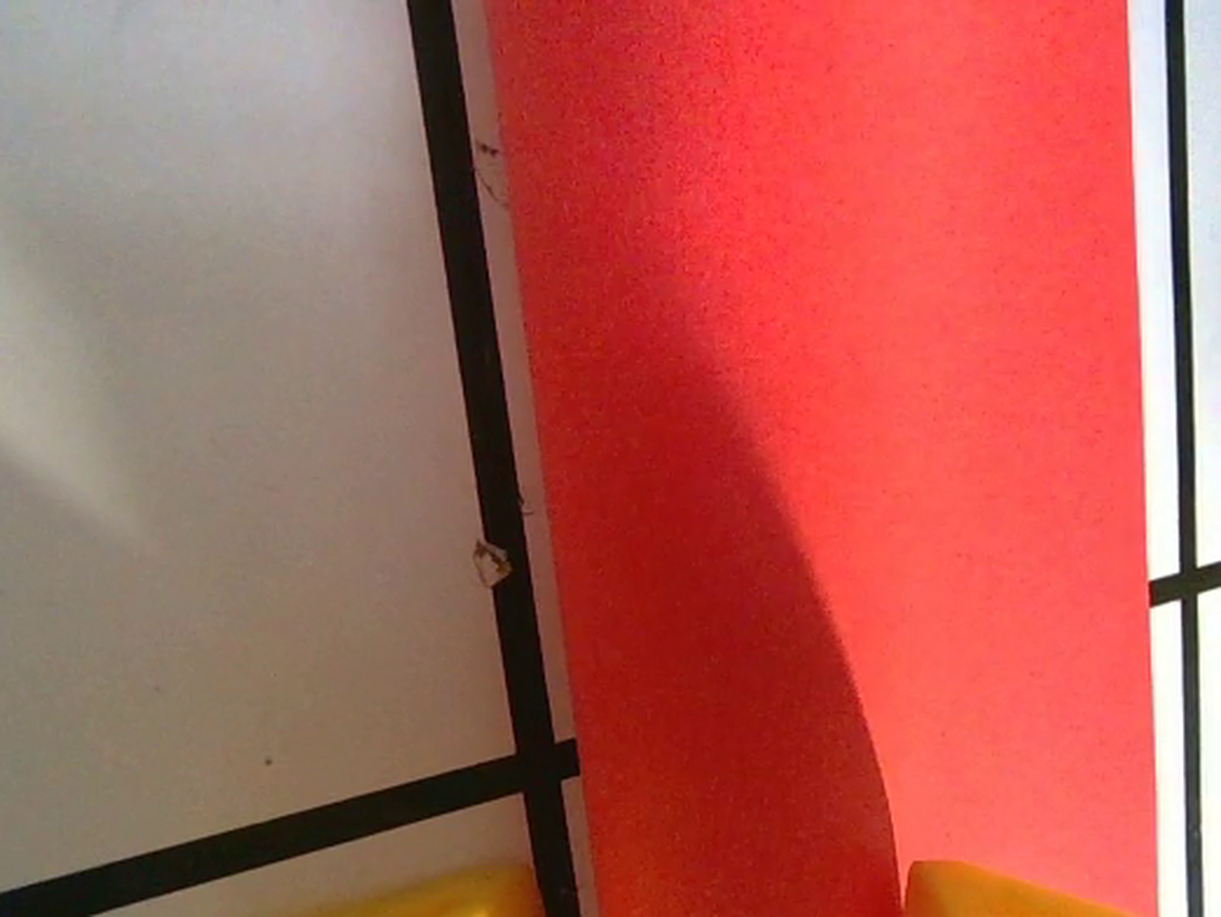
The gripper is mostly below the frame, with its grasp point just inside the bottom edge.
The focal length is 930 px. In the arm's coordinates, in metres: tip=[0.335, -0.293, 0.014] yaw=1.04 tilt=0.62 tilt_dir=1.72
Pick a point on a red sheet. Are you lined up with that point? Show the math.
Red sheet: pixel (824, 235)
Going straight down, the gripper lands at: (711, 903)
Error right in the picture ≈ 0.012 m
Error up in the picture ≈ 0.067 m
Picture right, in the arm's axes = (cos(yaw), sin(yaw)) = (cos(1.04), sin(1.04)) = (0.506, 0.862)
Picture up, in the arm's axes = (-sin(yaw), cos(yaw)) = (-0.862, 0.506)
Move = error right × picture right + error up × picture up = 0.012 × (0.506, 0.862) + 0.067 × (-0.862, 0.506) = (-0.052, 0.044) m
Goal = tip + move = (0.335, -0.293) + (-0.052, 0.044) = (0.283, -0.249) m
Length of the move = √((-0.052)² + 0.044²) = 0.068 m
Lined up (within 0.02 m)? 0.068 ≥ 0.02, so no
